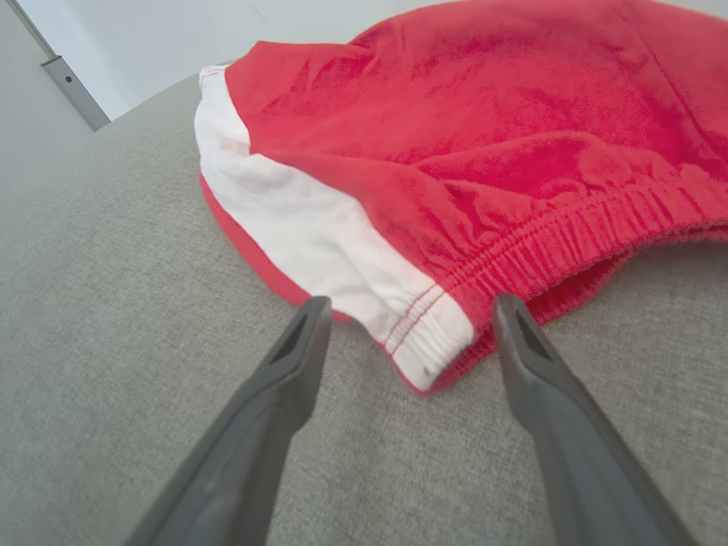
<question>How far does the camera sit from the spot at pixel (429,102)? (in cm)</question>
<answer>20.0 cm</answer>
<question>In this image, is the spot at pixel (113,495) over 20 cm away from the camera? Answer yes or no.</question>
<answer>no</answer>
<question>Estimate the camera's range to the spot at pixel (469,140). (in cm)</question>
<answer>16.8 cm</answer>
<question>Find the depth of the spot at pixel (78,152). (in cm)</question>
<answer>40.6 cm</answer>
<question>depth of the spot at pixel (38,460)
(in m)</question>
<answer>0.170 m</answer>
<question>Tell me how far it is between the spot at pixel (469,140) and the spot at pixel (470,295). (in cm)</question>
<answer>8.3 cm</answer>
